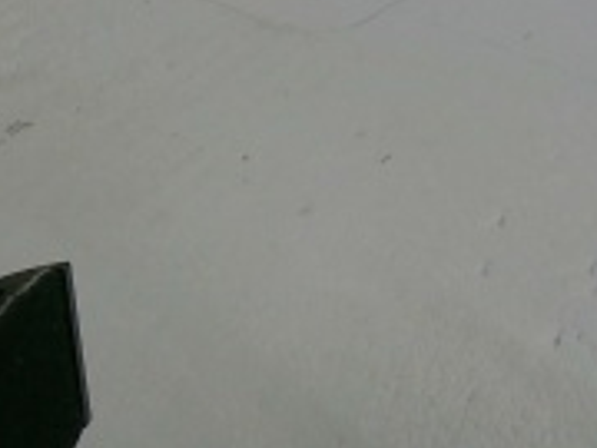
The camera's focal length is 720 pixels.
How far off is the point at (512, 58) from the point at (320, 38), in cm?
Roughly 7.2 cm

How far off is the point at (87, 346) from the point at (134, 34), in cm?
Roughly 14.9 cm

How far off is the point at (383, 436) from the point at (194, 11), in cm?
Roughly 20.3 cm

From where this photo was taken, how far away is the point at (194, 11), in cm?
Roughly 29.9 cm

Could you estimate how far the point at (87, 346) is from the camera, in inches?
Roughly 7.2 in

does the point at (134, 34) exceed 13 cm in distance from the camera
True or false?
True

